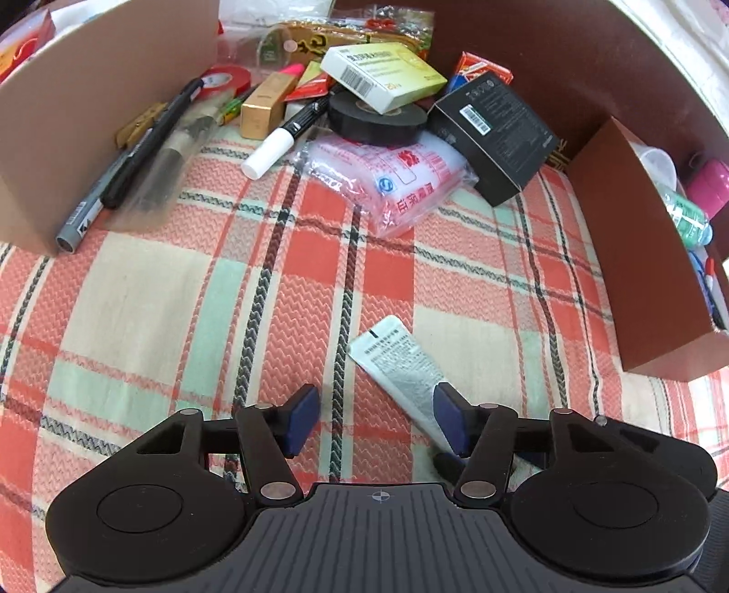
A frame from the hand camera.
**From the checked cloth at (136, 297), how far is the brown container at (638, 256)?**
402 millimeters

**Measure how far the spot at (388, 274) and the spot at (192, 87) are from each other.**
229 millimeters

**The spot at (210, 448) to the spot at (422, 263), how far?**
172 millimeters

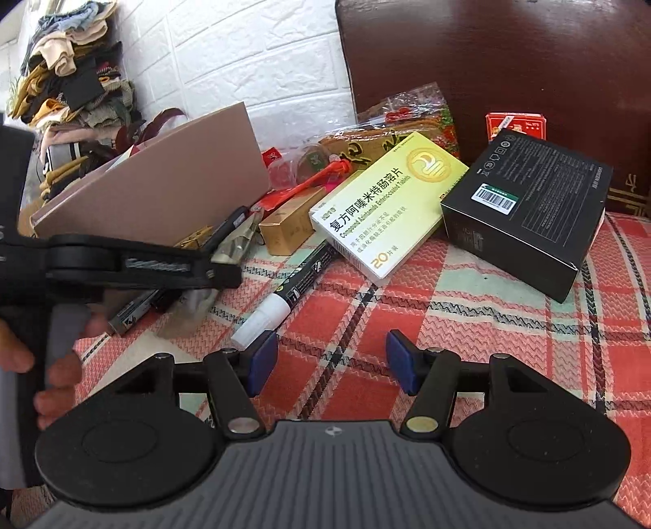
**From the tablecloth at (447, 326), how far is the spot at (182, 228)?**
245 millimeters

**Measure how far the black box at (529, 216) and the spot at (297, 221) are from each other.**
183 millimeters

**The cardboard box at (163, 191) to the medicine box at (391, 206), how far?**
200 millimeters

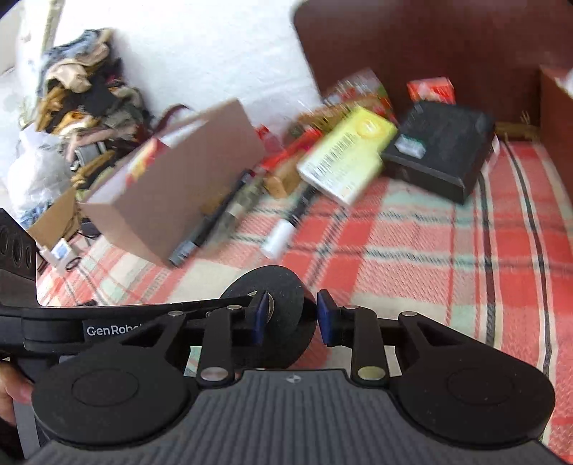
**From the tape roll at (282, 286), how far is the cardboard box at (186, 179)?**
248 millimeters

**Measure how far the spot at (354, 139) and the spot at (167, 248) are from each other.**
264 millimeters

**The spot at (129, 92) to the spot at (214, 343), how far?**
728 millimeters

